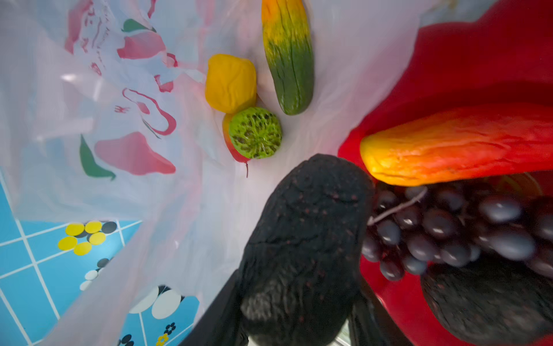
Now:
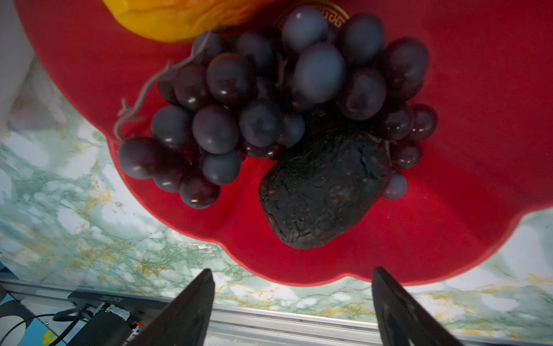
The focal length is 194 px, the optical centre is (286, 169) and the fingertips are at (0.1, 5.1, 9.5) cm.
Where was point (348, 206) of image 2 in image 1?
[521, 331]
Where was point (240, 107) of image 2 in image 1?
[444, 241]
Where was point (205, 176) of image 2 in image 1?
[402, 264]
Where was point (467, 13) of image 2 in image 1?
out of view
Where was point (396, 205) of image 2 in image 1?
out of view
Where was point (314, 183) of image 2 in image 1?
[486, 299]
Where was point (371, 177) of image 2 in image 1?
[549, 319]
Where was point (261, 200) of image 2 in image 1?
[426, 285]
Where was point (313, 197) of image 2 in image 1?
[484, 309]
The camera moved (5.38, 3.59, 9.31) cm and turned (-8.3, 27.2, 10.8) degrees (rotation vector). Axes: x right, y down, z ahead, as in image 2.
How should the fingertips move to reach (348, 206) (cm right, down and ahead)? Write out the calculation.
In image 1: (521, 331)
Lens distortion: small
With the camera's turn undone = (521, 331) rotated by (8.3, -27.2, -10.8) degrees = (374, 226)
Parallax in x = 374 - 348 = 26 px
Pixels from centre = 374 - 286 = 88 px
Depth = (focal length * move right - pixels from centre * move ahead) / parallax = (194 * 5.38 - 88 * 9.31) / 26 = (1043.72 - 819.28) / 26 = 224.44 / 26 = 8.6 cm
Right of the camera = (x - centre x) * depth / focal length = (348 - 286) * 8.6 / 194 = 2.7 cm
Down from the camera = (y - centre y) * depth / focal length = (206 - 169) * 8.6 / 194 = 1.6 cm
From the fingertips = (right, down, depth) - fingertips = (2.7, 1.6, 8.6) - (0.1, 5.1, 9.5) = (2.6, -3.5, -0.9) cm
Between the fingers? no
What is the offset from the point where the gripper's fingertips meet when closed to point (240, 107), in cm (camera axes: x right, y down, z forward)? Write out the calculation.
In image 1: (444, 241)
Lens distortion: small
With the camera's turn undone = (444, 241) rotated by (8.3, -27.2, -10.8) degrees = (330, 183)
Parallax in x = 330 - 240 = 90 px
Pixels from centre = 330 - 286 = 44 px
Depth = (focal length * move right - pixels from centre * move ahead) / parallax = (194 * 5.38 - 44 * 9.31) / 90 = (1043.72 - 409.64) / 90 = 634.08 / 90 = 7.0 cm
Right of the camera = (x - centre x) * depth / focal length = (240 - 286) * 7.0 / 194 = -1.7 cm
Down from the camera = (y - centre y) * depth / focal length = (107 - 169) * 7.0 / 194 = -2.2 cm
From the fingertips = (right, down, depth) - fingertips = (-1.7, -2.2, 7.0) - (0.1, 5.1, 9.5) = (-1.8, -7.3, -2.5) cm
Between the fingers? no
